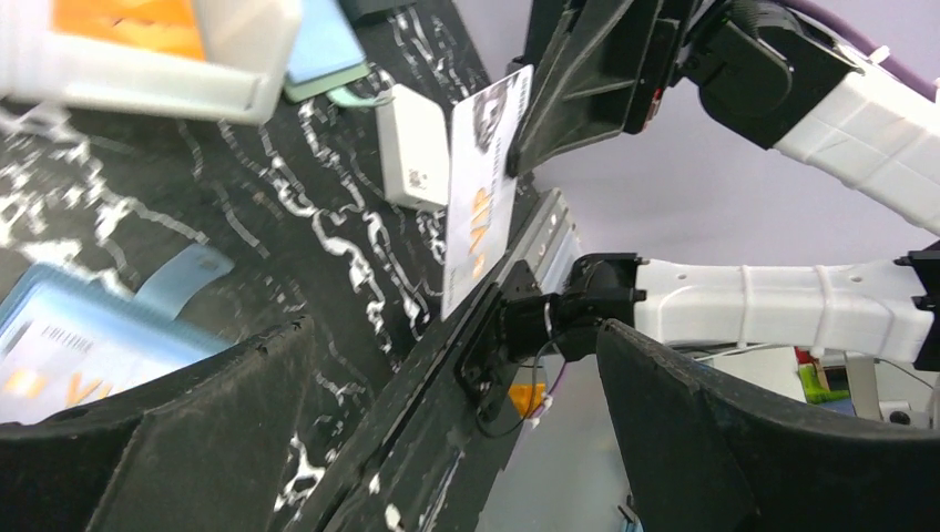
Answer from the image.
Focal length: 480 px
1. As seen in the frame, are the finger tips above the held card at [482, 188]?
No.
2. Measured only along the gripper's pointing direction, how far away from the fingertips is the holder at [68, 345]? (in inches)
0.9 in.
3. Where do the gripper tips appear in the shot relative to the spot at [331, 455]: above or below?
Above.
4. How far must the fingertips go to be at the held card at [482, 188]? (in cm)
5.3 cm.
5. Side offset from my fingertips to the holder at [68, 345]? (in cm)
Left: 16.5 cm.
